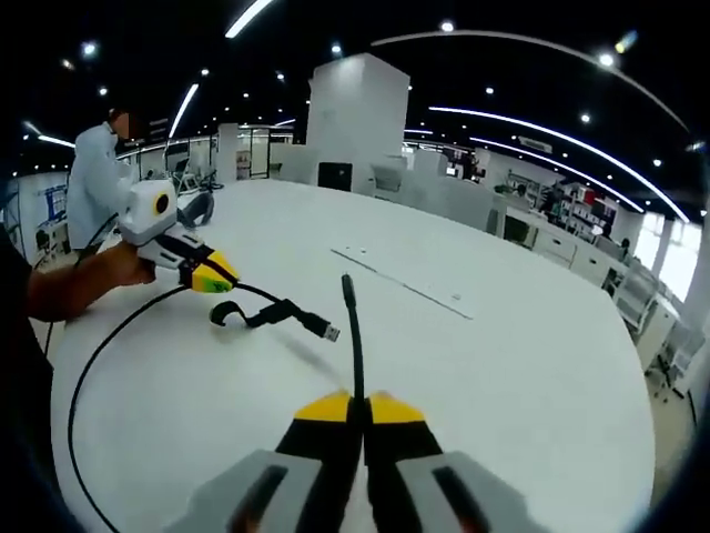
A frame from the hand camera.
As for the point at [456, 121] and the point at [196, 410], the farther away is the point at [456, 121].
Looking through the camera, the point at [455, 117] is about 430.8 cm away.
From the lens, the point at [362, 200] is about 101.3 cm away.
